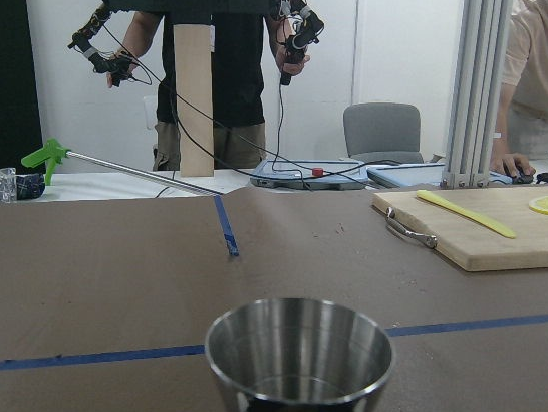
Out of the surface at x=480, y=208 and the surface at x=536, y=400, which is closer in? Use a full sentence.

For the surface at x=480, y=208 versus the surface at x=536, y=400, closer to the camera is the surface at x=536, y=400.

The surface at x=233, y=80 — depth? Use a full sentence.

From the look of it, the surface at x=233, y=80 is 1619 mm from the camera.

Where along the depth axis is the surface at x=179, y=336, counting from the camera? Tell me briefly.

The surface at x=179, y=336 is at a depth of 332 mm.

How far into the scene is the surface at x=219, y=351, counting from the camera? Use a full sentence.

The distance between the lens and the surface at x=219, y=351 is 197 mm.

